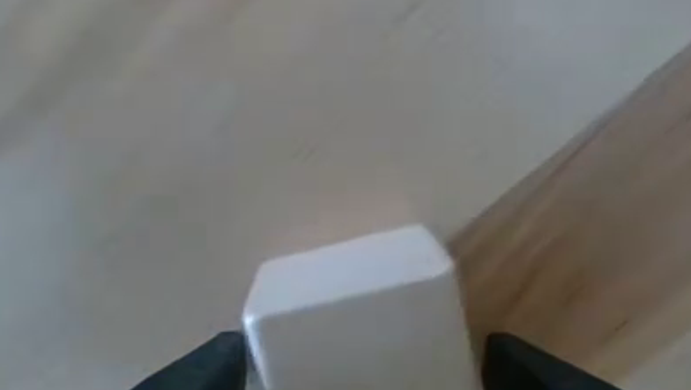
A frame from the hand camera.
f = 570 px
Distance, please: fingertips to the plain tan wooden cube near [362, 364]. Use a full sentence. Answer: The straight-line distance between the gripper tips and the plain tan wooden cube near [362, 364] is 0.021 metres.
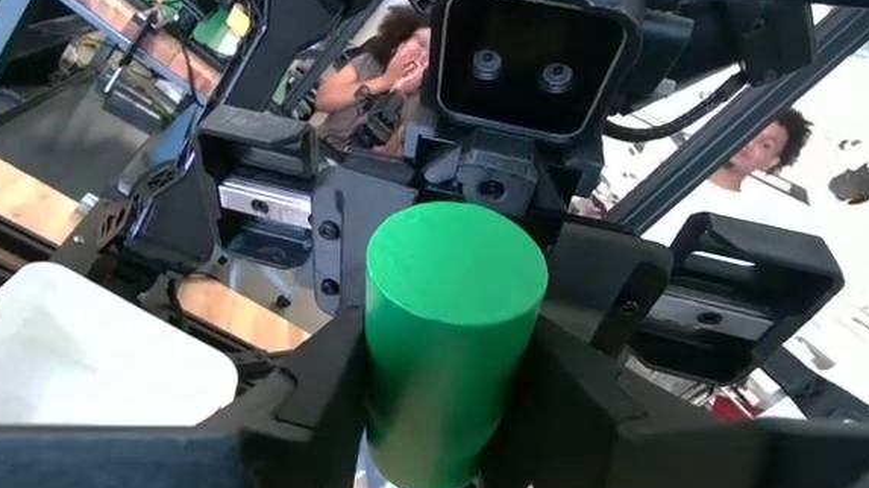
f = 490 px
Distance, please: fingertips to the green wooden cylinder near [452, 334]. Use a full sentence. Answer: The straight-line distance between the gripper tips and the green wooden cylinder near [452, 334] is 0.034 metres.
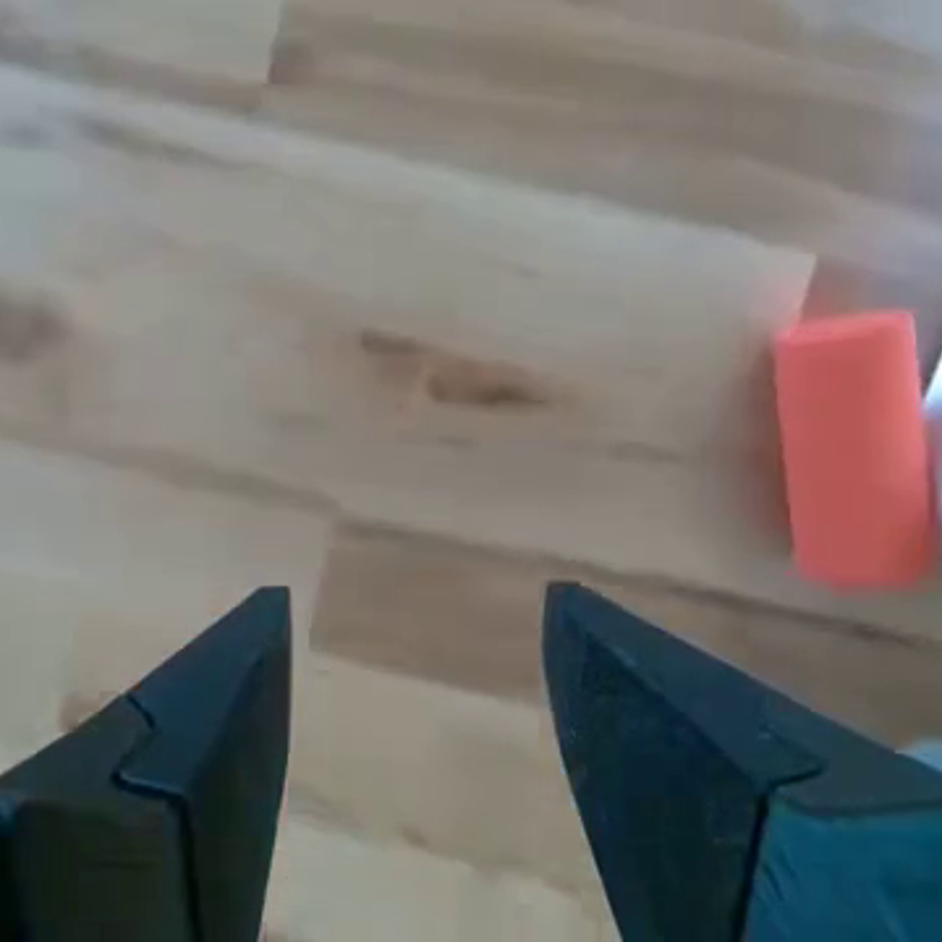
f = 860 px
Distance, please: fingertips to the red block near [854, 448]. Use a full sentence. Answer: The straight-line distance between the gripper tips and the red block near [854, 448] is 0.136 metres.
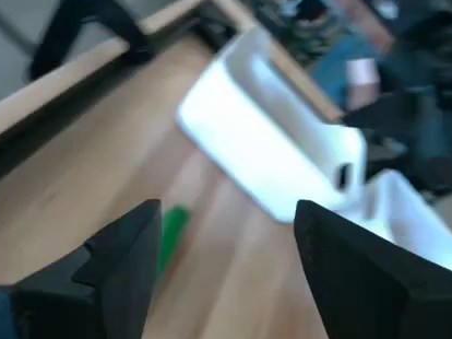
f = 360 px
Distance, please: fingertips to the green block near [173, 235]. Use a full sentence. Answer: The straight-line distance between the gripper tips and the green block near [173, 235] is 0.167 metres.
